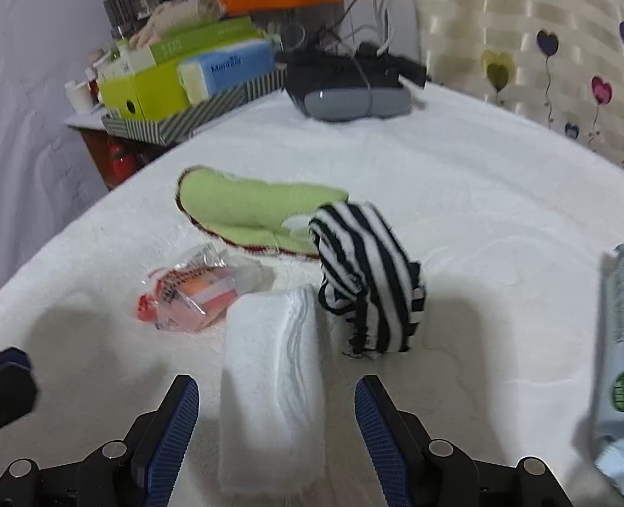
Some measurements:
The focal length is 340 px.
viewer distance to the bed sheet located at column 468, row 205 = 9 inches
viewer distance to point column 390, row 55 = 14 inches
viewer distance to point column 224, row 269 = 7 inches
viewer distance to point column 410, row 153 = 12 inches
